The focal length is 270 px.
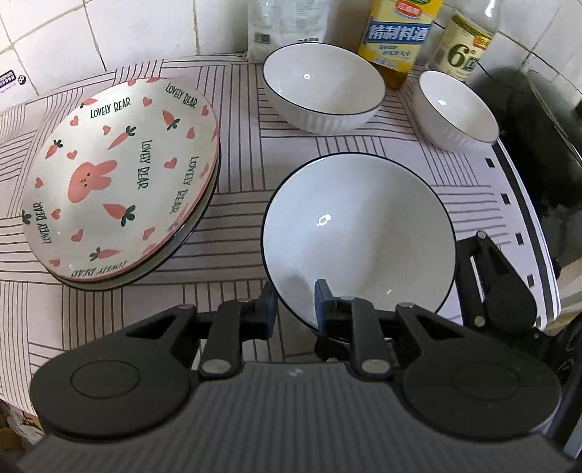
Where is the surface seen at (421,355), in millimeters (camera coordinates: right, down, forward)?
(34, 34, 62)

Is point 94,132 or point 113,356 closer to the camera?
point 113,356

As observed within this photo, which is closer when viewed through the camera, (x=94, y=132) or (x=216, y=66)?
(x=94, y=132)

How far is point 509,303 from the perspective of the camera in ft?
0.48

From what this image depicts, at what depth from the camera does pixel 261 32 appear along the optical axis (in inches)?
9.37

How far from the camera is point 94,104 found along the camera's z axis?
0.19m

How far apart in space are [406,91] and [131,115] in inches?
13.70

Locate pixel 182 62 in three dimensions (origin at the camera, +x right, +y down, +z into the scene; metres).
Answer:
(-0.143, -0.211, 0.274)

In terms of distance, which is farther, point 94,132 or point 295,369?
point 94,132

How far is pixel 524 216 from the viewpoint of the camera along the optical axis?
0.929ft

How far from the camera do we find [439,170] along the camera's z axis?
0.29 meters

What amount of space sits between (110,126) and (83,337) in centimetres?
19.6

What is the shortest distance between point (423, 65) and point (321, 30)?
0.635 ft

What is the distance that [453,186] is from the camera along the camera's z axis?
280mm

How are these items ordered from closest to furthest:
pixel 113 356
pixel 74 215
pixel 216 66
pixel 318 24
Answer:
pixel 113 356
pixel 74 215
pixel 318 24
pixel 216 66

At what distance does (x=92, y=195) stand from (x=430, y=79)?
1.272 ft

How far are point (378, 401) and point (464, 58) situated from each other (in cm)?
37.6

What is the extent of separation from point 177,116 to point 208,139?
5.1 cm

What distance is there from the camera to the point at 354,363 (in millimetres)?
63

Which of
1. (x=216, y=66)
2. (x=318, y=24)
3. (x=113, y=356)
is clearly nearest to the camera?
(x=113, y=356)

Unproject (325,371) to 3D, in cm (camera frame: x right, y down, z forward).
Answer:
(0.7, 3.5, 6.1)

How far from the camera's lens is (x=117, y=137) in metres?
0.21

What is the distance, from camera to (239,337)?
76 millimetres
